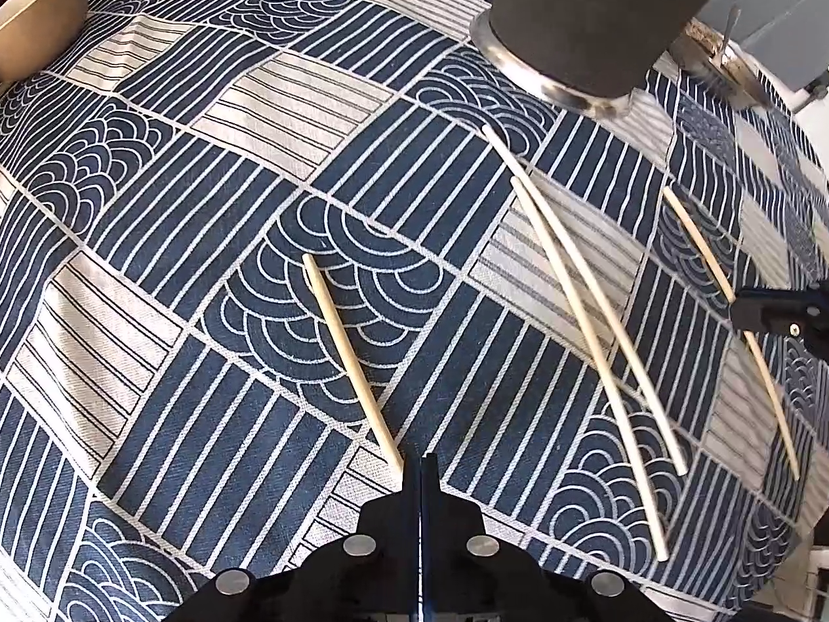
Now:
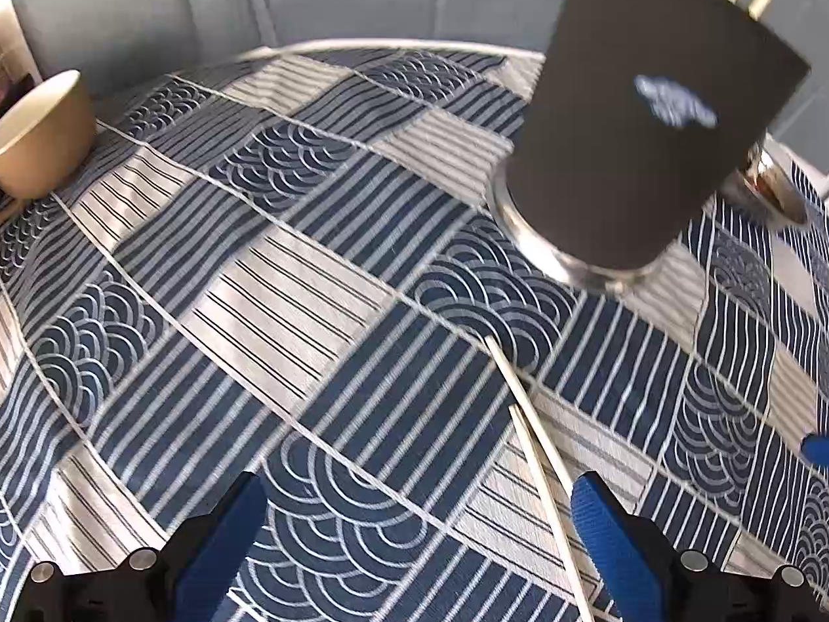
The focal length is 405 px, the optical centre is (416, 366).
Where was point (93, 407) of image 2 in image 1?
[94, 213]
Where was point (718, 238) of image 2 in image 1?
[683, 100]
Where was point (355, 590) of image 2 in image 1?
[375, 340]
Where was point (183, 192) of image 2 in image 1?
[185, 37]
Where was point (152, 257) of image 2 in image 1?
[157, 85]
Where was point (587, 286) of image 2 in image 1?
[566, 105]
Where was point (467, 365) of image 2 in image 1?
[466, 145]
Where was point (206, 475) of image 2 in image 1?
[217, 243]
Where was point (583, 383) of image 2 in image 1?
[571, 172]
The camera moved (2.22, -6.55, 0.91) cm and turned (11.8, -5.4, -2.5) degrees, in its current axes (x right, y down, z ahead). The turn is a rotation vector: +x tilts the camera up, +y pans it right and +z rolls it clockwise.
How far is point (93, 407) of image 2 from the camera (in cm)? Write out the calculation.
Same point in image 1: (94, 213)
Lens distortion: too large to triangulate
Depth by eye ≈ 14.6 cm
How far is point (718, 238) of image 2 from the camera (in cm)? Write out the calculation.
Same point in image 1: (683, 100)
Lens distortion: too large to triangulate
Depth by eye ≈ 24.0 cm
